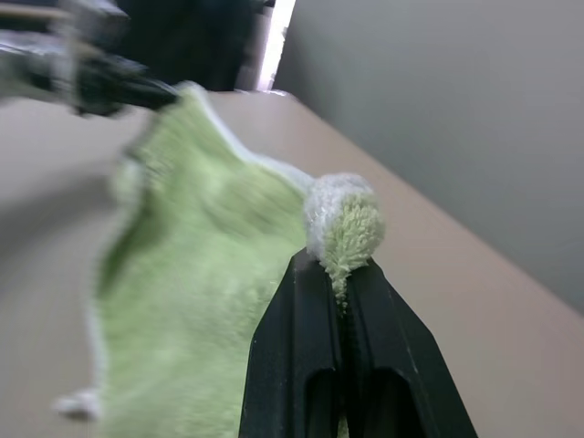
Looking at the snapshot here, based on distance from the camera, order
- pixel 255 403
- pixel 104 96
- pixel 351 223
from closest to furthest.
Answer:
pixel 255 403, pixel 351 223, pixel 104 96

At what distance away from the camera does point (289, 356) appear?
0.201 ft

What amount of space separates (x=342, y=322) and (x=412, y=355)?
0.60 inches

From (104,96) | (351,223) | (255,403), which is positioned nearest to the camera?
(255,403)

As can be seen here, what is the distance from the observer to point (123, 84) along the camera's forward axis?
369 millimetres

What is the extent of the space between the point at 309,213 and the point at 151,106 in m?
0.35

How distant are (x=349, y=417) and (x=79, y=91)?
40.7cm

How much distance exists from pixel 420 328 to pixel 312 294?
0.068ft

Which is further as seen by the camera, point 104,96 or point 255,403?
point 104,96

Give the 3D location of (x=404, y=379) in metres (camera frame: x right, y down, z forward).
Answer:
(0.019, 0.026, 0.058)

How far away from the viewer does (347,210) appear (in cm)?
8.4

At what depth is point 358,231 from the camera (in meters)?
0.08

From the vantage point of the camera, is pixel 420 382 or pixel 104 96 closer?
pixel 420 382

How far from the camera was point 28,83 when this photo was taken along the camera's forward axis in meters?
0.36

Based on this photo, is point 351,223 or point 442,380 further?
point 351,223

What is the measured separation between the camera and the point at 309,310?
0.221 feet

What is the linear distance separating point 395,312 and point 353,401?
1.8 centimetres

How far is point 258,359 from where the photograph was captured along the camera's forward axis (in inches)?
2.46

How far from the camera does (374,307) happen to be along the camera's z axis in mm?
68

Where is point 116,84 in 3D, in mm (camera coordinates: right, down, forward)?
(-177, -138, 366)

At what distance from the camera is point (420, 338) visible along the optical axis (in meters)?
0.07

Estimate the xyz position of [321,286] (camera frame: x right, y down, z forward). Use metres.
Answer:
(0.007, 0.014, 0.072)

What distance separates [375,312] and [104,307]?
12.57 inches
